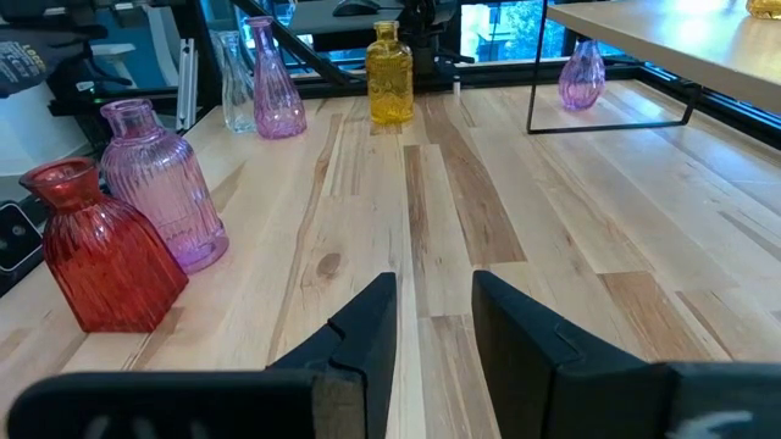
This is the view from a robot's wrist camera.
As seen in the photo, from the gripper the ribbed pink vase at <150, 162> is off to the left.
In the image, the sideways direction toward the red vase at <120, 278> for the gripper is left.
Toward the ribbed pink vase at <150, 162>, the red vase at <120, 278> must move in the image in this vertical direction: up.
